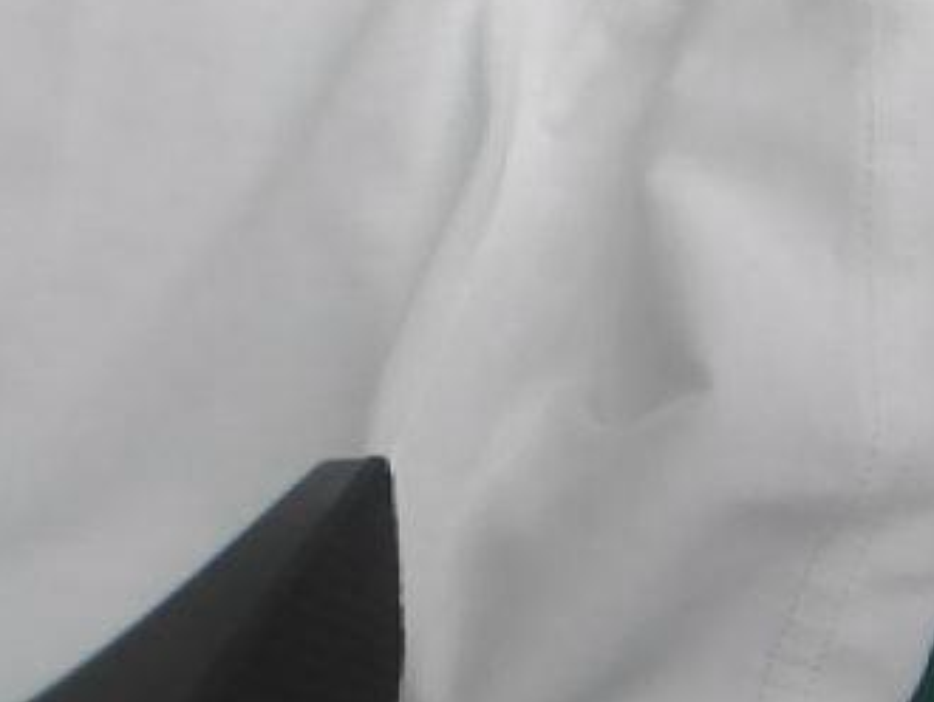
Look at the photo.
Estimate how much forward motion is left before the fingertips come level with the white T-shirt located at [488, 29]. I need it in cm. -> 12.4
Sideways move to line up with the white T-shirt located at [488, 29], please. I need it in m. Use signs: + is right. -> -0.031
